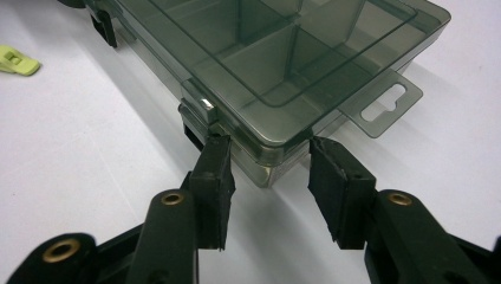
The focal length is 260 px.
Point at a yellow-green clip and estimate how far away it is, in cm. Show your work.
Location: (15, 63)
Endpoints: (16, 72), (20, 52)
Size in pixels = sqrt((20 - 16)^2 + (72 - 52)^2) = 20 px
True size: about 1.3 cm
Distance = focal length * true size / size in pixels = 260 * 1.3 / 20 = 16.9 cm
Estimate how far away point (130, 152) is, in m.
0.139
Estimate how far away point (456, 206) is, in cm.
12.8
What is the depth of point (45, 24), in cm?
19.3
